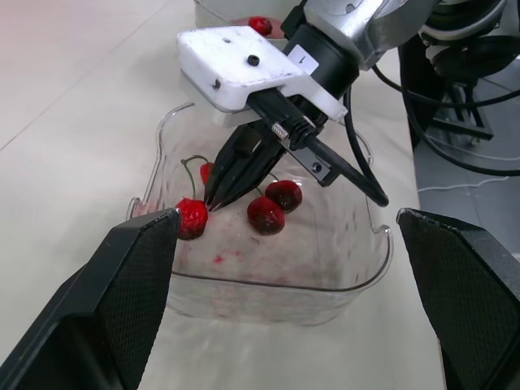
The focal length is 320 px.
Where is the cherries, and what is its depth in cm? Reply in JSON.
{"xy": [267, 213], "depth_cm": 25.4}
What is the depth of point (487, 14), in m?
0.22
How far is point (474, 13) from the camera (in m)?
0.22
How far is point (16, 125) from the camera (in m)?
0.30
